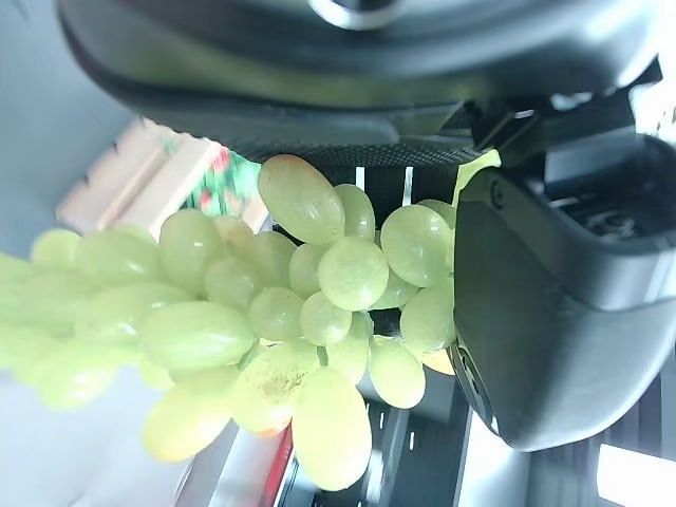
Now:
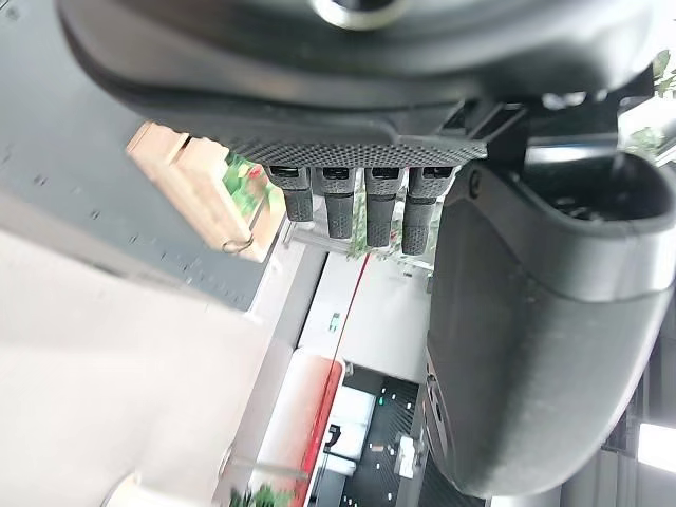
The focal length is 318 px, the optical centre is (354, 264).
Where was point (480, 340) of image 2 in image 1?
on the gripper
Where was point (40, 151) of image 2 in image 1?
out of view
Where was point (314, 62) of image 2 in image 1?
on the gripper
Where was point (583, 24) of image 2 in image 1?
on the gripper
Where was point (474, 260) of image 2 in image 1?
on the gripper
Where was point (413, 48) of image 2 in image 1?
on the gripper
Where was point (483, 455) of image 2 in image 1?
on the gripper
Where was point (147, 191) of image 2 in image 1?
hidden
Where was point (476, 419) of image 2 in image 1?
on the gripper
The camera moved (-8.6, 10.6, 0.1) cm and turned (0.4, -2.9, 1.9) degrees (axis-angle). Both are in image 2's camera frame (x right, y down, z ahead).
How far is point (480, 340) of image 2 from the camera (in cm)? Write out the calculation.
In image 1: it moves with the camera, so can't triangulate
Estimated depth ≈ 6.1 cm
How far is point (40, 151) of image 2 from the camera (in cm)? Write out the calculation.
In image 1: out of view, so can't triangulate
Estimated depth ≈ 34.2 cm
